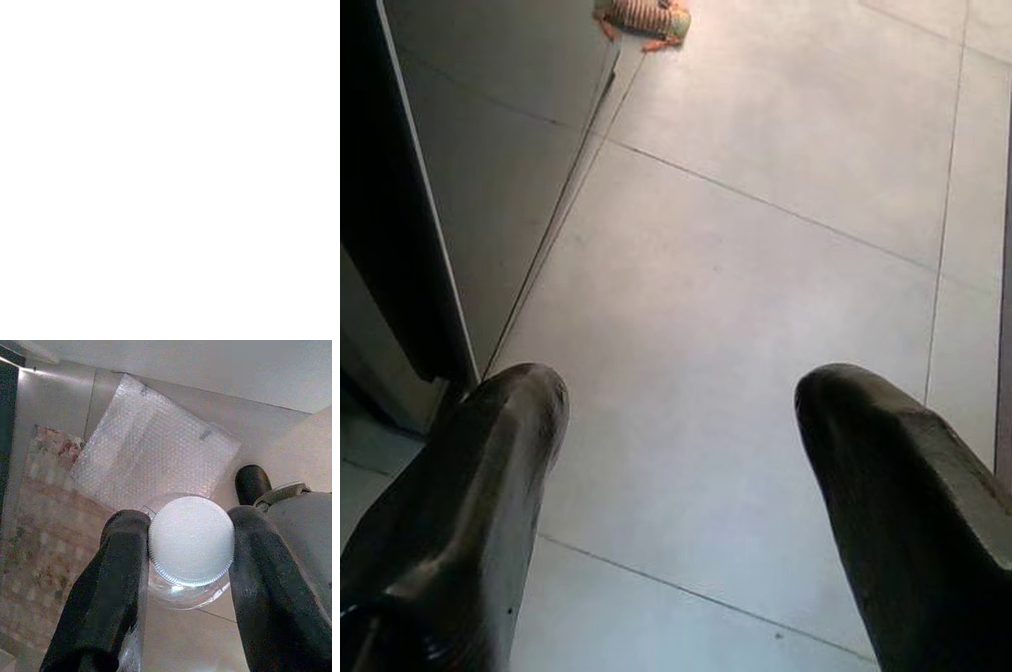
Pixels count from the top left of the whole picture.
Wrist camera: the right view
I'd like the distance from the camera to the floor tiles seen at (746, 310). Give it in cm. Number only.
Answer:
88.9
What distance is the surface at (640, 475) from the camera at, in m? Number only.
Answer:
0.749
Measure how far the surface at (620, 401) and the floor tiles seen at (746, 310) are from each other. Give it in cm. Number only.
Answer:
25.2
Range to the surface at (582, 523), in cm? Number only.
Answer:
70.8
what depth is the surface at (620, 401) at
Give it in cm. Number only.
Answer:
78.3
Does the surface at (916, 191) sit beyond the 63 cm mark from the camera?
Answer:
Yes
